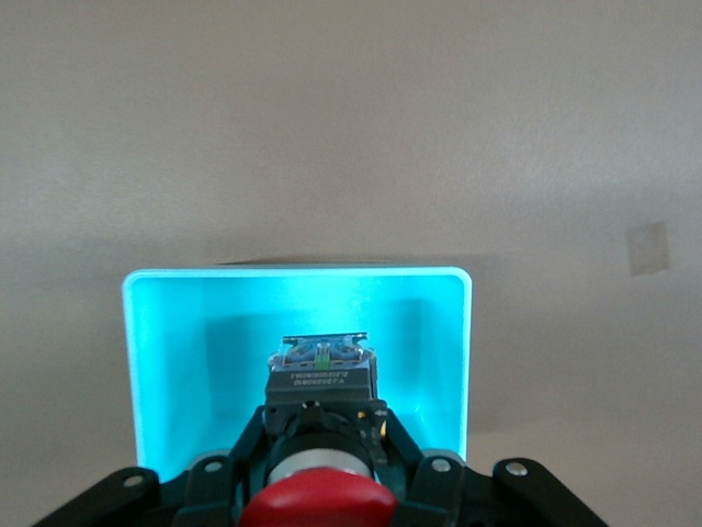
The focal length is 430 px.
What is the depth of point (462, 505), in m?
0.10
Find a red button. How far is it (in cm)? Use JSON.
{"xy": [317, 503], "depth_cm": 8.8}
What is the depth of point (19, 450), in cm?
25.3
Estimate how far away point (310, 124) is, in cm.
23.5
